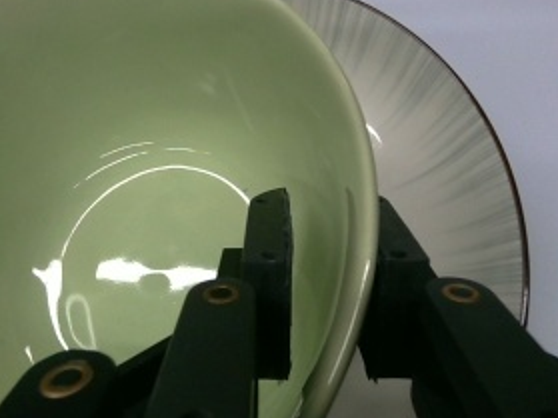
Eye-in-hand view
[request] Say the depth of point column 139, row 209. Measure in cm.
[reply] 12.3
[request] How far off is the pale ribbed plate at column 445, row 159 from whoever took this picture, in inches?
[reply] 4.8
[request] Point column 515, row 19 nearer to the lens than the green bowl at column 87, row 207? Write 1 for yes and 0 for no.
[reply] 0
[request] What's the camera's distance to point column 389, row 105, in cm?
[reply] 13.2
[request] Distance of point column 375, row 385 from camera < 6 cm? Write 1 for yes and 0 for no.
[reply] 0
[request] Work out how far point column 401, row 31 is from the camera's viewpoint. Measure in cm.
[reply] 12.5
